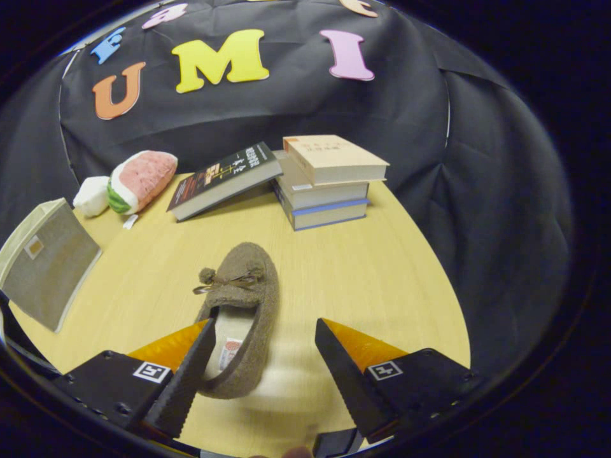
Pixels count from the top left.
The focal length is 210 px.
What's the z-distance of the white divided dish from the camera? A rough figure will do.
I can't spot any white divided dish.

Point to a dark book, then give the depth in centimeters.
224,181, 37 cm

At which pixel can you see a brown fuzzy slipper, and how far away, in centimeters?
243,299, 19 cm

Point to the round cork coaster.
The camera can't see the round cork coaster from here.

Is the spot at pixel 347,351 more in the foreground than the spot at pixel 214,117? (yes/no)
Yes.

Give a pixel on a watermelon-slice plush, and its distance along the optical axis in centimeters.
132,181, 36 cm

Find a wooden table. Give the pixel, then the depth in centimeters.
367,280, 27 cm

